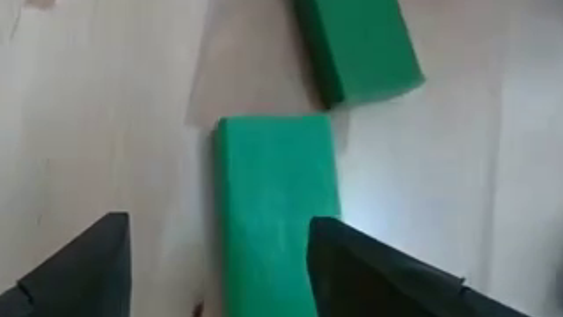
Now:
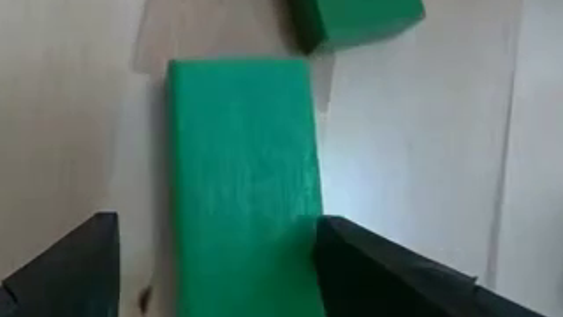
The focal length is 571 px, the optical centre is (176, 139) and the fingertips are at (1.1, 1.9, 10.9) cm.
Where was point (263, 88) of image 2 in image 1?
[293, 139]
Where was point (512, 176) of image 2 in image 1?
[500, 210]
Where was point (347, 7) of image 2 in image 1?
[360, 73]
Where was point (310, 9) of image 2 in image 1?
[330, 74]
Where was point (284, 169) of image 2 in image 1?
[312, 202]
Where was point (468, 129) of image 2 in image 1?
[463, 171]
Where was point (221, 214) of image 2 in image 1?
[262, 239]
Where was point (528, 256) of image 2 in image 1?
[515, 276]
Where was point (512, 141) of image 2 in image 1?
[499, 181]
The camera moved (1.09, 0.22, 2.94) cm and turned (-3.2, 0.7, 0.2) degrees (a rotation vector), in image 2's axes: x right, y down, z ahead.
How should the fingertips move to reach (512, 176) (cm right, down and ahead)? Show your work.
Match in image 1: (500, 210)
Lens distortion: small
Without the rotation = (500, 210) rotated by (3.2, -0.7, -0.2) degrees = (489, 176)
Shift in x = 489 - 512 = -23 px
Pixels from centre = 489 - 176 = 313 px
Depth = (focal length * move right - pixels from centre * move ahead) / shift = (571 * 1.09 - 313 * 2.94) / (-23) = (622.39 - 920.22) / (-23) = -297.83 / (-23) = 12.9 cm
Right of the camera = (x - centre x) * depth / focal length = (512 - 176) * 12.9 / 571 = 7.6 cm
Down from the camera = (y - centre y) * depth / focal length = (176 - 139) * 12.9 / 571 = 0.8 cm
From the fingertips = (right, down, depth) - fingertips = (7.6, 0.8, 12.9) - (1.1, 1.9, 10.9) = (6.5, -1.1, 2.0) cm
Would the fingertips close on that exact spot? no
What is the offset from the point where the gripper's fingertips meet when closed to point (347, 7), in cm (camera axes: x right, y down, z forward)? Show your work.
Match in image 1: (360, 73)
Lens distortion: small
Without the rotation = (360, 73) rotated by (3.2, -0.7, -0.2) degrees = (353, 40)
Shift in y = 40 - 7 = 33 px
Pixels from centre = 40 - 139 = -99 px
Depth = (focal length * move down - pixels from centre * move ahead) / shift = (571 * 0.22 - (-99) * 2.94) / 33 = (125.62 - (-291.06)) / 33 = 416.68 / 33 = 12.6 cm
Right of the camera = (x - centre x) * depth / focal length = (347 - 176) * 12.6 / 571 = 3.8 cm
Down from the camera = (y - centre y) * depth / focal length = (7 - 139) * 12.6 / 571 = -2.9 cm
From the fingertips = (right, down, depth) - fingertips = (3.8, -2.9, 12.6) - (1.1, 1.9, 10.9) = (2.7, -4.8, 1.7) cm
Would the fingertips close on that exact spot? no
